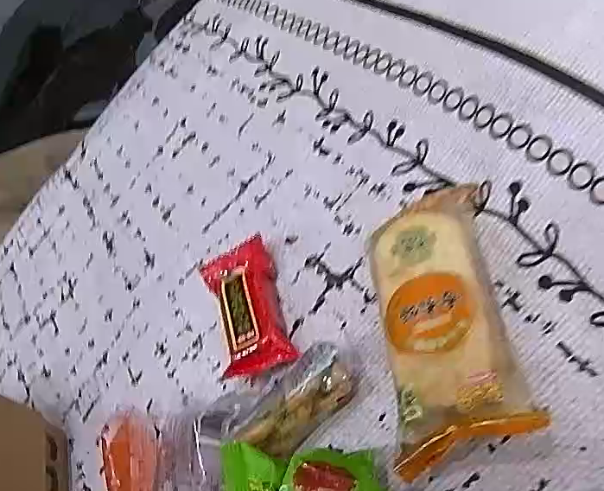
Q1. What distance separates pixel column 114, row 379 from the camera, in cm? No need to be exact.
A1. 33 cm

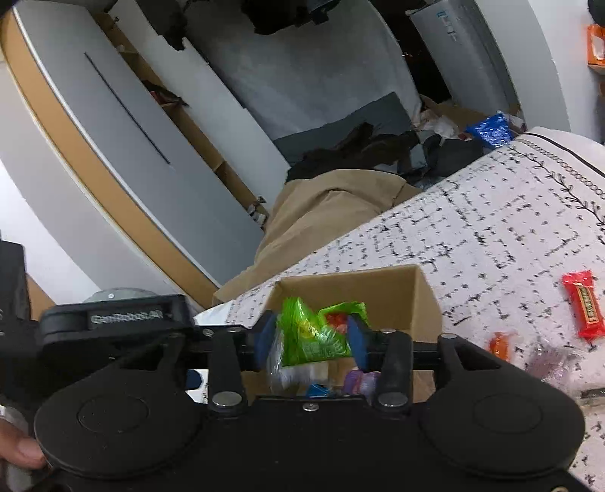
Q2. What distance separates pixel column 299, row 93 from the camera, in cm? No need to be exact.
A2. 163 cm

